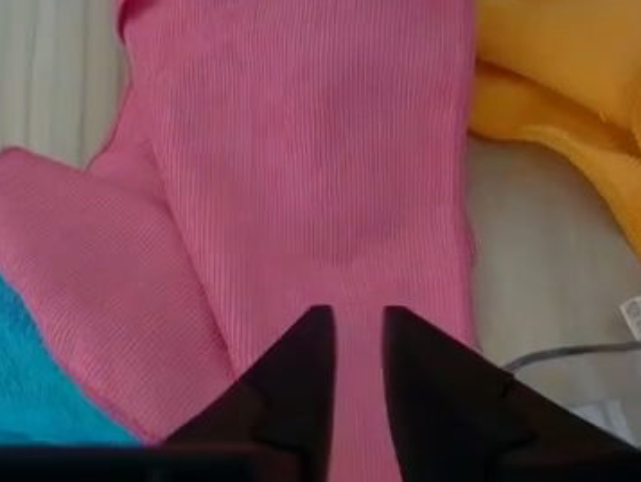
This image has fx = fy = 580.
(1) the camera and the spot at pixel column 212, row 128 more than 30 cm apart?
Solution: No
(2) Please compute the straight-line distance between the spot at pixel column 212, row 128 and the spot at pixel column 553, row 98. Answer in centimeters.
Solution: About 14.8 cm
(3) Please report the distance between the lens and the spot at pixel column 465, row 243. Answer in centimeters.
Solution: About 22.9 cm
